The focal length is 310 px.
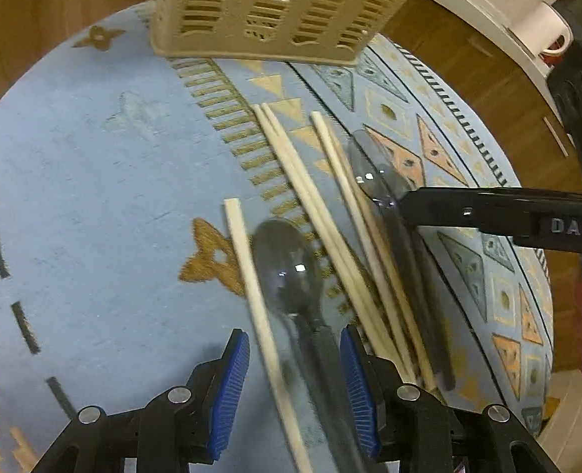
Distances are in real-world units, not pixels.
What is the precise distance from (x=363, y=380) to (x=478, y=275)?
0.202 meters

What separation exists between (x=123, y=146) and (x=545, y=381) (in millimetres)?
452

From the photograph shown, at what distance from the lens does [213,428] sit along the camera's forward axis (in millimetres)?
66

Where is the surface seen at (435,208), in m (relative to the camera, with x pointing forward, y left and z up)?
(0.155, -0.079, 0.017)

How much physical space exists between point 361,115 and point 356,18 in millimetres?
87

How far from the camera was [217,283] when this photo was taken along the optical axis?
14.6 centimetres

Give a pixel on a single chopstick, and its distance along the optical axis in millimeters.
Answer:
(262, 329), 145 millimeters

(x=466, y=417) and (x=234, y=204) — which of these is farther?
(x=234, y=204)

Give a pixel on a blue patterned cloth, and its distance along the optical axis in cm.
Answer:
(97, 210), 13.4 cm

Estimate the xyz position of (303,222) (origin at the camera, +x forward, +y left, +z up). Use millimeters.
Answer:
(177, -7, 8)

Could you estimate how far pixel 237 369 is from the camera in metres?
0.098

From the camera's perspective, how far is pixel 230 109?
187mm

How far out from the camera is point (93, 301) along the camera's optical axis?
11.9 cm

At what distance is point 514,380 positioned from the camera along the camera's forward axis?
0.208 m

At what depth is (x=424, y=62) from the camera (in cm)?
67.3

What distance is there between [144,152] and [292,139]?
9.5cm

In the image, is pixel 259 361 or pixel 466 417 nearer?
pixel 466 417

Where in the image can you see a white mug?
(547, 30)

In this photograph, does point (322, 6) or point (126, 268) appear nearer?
point (126, 268)

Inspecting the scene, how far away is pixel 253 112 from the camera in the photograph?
0.635 feet
